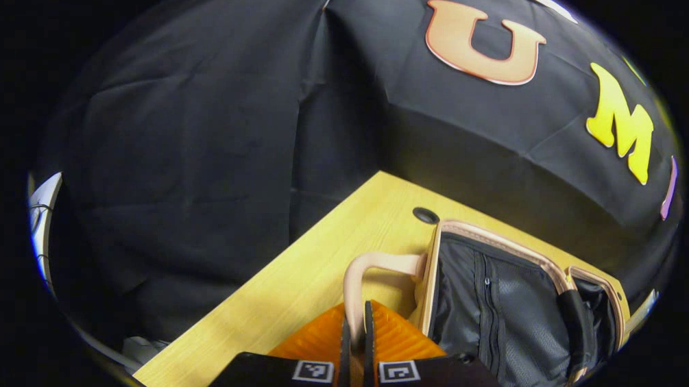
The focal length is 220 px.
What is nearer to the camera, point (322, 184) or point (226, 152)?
point (226, 152)

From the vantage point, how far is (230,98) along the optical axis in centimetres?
32.3

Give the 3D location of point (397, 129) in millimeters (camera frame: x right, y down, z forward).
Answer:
(106, -149, 417)

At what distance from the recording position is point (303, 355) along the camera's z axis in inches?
2.54

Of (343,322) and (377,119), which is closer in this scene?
(343,322)

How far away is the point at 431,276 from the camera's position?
134 mm

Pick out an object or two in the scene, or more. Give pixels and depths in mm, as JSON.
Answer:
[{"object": "yellow wooden table", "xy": [284, 290], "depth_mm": 132}, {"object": "suitcase", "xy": [510, 303], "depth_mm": 130}]

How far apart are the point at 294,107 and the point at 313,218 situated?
0.970ft

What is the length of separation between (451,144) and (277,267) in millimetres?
388

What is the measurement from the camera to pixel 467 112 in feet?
1.121

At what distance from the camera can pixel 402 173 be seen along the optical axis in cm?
45.2

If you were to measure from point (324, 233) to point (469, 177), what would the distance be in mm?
339

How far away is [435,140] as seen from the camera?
39.2 centimetres

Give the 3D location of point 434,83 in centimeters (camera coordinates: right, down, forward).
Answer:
(16.7, -24.9, 34.6)

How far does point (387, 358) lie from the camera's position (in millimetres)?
61

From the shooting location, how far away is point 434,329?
108mm

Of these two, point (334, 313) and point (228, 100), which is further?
point (228, 100)

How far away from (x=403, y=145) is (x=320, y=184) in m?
0.209
